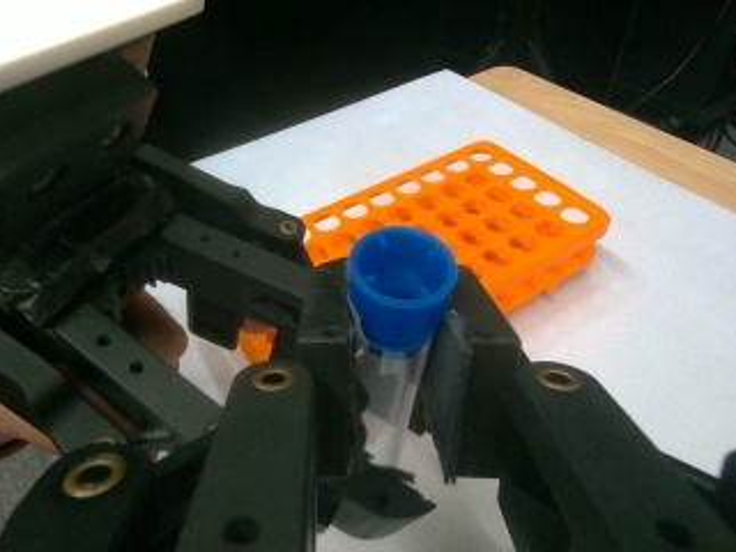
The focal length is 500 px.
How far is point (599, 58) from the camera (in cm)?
137.2
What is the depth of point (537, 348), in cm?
31.0
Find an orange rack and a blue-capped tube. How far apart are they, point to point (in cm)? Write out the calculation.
Orange rack: pixel (518, 224), depth ≈ 32.1 cm
Blue-capped tube: pixel (401, 258), depth ≈ 9.2 cm
Difference in the image plane ≈ 10.9 cm
Depth difference = 32.1 − 9.2 = 22.9 cm
Distance = √(difference in the image plane² + depth difference²) = √(10.9² + 22.9²) = 25.4 cm
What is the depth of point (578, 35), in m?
1.36
